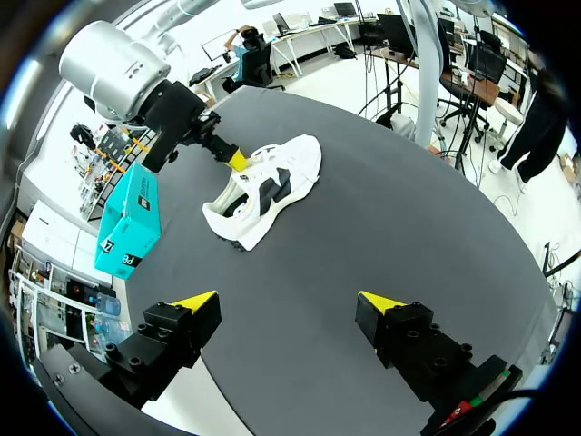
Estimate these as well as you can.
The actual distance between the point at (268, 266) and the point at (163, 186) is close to 24.8 inches.
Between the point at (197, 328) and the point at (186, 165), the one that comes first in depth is the point at (197, 328).
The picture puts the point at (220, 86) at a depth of 89.7 inches.
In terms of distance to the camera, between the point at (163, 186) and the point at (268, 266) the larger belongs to the point at (163, 186).
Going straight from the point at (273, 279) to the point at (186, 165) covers 23.7 inches.
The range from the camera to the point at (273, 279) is 13.2 inches.
